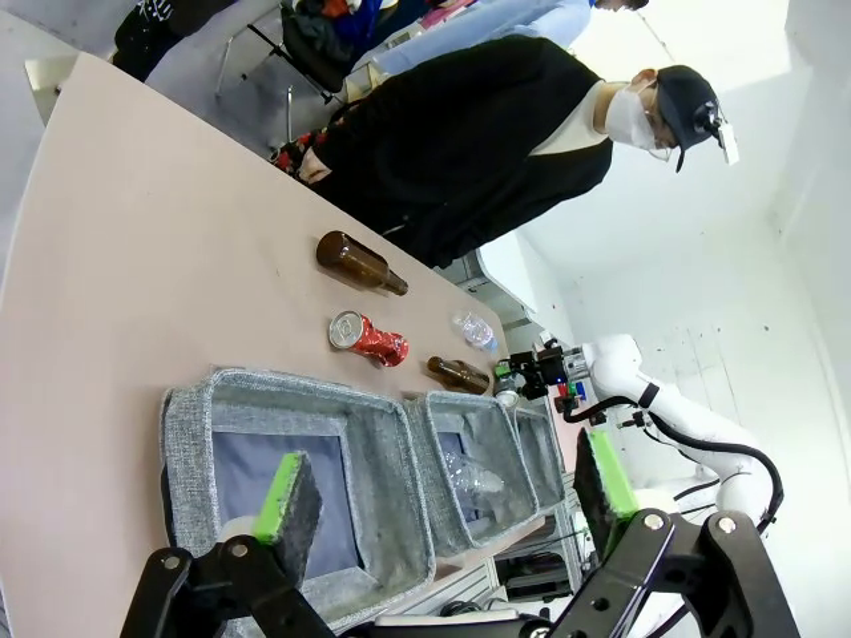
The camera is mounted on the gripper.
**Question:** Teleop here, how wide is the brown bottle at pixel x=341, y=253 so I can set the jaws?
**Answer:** Approximately 2.1 inches.

